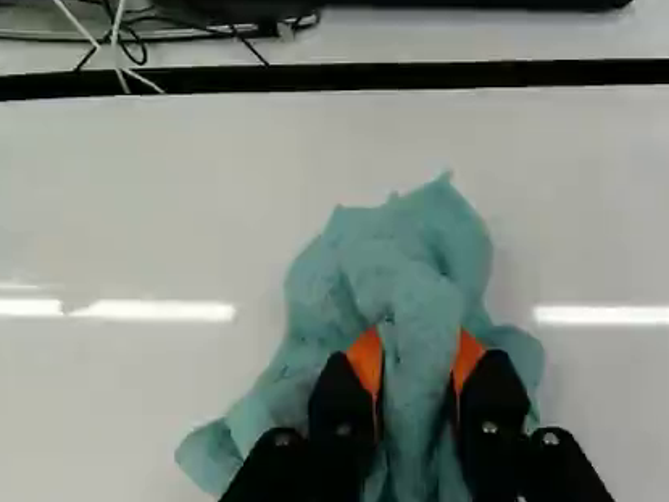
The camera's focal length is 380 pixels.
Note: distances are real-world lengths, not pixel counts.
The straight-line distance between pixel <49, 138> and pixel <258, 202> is one hundred eighty-nine millimetres.
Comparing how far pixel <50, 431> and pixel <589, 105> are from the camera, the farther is pixel <589, 105>.
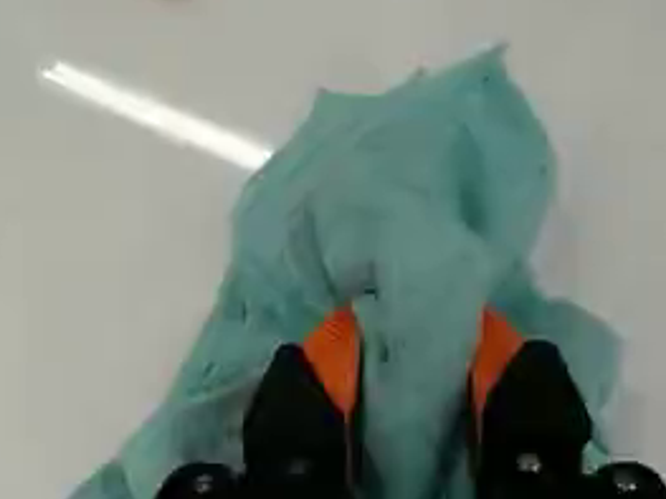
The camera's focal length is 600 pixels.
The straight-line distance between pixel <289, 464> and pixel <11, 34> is two hundred sixty-four millimetres.
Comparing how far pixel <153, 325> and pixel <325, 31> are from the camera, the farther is pixel <325, 31>.
